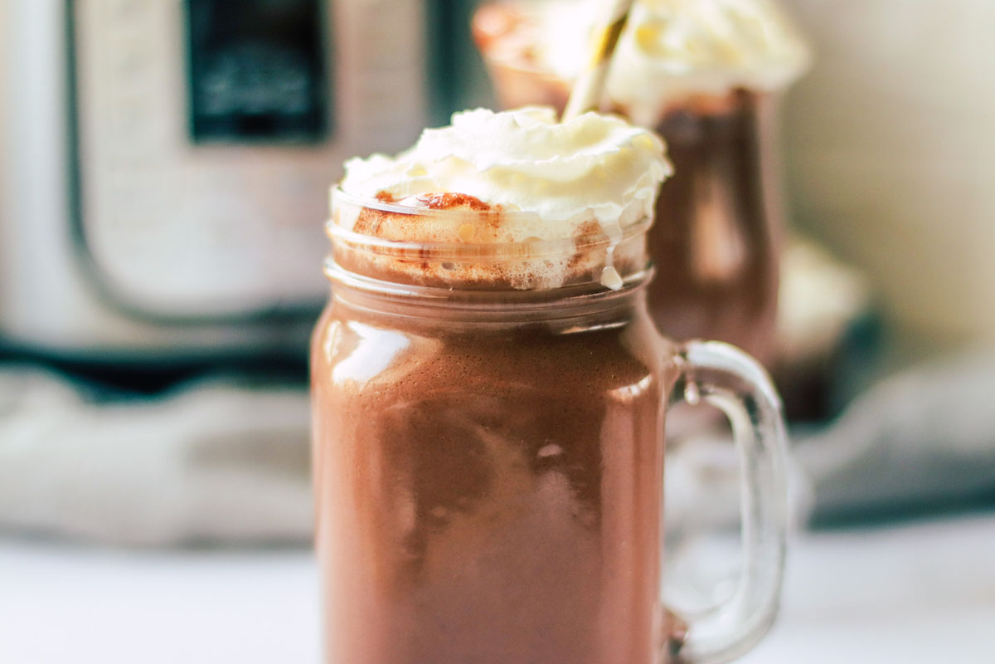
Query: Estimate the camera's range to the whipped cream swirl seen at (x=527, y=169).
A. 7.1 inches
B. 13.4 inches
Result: B
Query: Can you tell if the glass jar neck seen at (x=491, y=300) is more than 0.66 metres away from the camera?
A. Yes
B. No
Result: B
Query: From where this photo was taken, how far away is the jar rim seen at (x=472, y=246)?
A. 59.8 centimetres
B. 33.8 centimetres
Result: B
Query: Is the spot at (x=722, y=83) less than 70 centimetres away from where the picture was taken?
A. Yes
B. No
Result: A
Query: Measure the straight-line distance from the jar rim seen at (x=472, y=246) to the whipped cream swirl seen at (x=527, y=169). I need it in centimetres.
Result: 2.0 centimetres.
